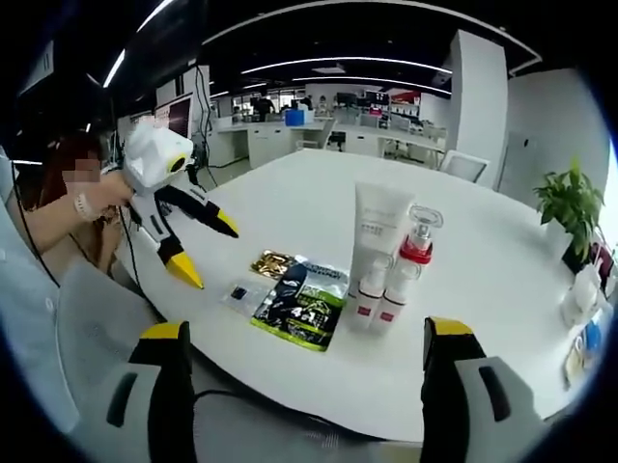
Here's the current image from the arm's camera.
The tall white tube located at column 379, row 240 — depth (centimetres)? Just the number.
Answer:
20.5
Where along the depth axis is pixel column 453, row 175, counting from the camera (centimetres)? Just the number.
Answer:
96.3
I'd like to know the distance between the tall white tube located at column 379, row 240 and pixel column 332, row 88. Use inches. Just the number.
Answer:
224.9
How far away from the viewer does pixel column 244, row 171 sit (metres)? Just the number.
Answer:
3.230
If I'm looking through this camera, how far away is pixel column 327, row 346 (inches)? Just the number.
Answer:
9.1
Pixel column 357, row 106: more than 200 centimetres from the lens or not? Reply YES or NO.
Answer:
YES
